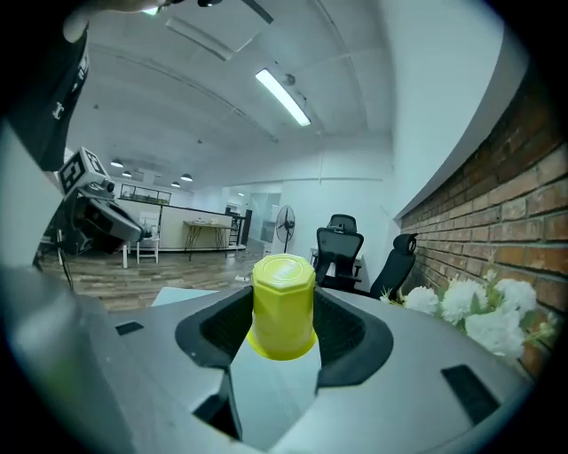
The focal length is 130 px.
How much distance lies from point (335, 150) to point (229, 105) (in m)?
2.527

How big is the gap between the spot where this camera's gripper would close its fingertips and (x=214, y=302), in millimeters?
54

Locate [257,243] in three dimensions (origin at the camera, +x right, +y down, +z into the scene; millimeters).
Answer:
(-809, 574, 4013)

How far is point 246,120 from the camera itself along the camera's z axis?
2731 millimetres

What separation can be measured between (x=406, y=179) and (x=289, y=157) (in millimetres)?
2862

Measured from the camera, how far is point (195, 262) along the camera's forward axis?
2350 mm

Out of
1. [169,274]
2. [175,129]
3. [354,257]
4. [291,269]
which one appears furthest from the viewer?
[175,129]

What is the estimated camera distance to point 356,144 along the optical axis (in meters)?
2.360

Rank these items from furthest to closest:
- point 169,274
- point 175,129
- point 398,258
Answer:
1. point 175,129
2. point 169,274
3. point 398,258

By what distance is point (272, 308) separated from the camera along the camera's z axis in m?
0.082

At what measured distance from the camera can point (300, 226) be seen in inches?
117.76

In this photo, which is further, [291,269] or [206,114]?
[206,114]

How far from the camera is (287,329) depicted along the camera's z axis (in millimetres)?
83

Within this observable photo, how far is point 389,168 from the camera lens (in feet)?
6.522

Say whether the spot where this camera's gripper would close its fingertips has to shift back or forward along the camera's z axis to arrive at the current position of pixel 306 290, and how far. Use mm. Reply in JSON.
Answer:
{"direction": "back", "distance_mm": 22}

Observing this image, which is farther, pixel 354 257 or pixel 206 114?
pixel 206 114

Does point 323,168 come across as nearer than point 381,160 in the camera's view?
No

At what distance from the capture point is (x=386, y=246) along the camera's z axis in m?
1.890

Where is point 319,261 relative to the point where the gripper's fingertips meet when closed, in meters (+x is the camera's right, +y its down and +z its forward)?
(0.443, 0.397, 1.479)

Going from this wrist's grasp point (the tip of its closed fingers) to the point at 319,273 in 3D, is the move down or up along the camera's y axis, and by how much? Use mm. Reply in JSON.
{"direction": "down", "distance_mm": 541}

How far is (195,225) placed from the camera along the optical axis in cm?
255.1

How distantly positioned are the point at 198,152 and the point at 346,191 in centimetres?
511.4

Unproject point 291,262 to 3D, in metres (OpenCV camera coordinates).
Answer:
(0.005, 0.028, 0.099)

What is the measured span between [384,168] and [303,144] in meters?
2.000

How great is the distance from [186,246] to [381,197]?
413.1cm

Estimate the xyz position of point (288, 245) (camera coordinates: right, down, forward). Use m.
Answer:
(0.105, 0.484, 3.113)

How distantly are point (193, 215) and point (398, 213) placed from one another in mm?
3797
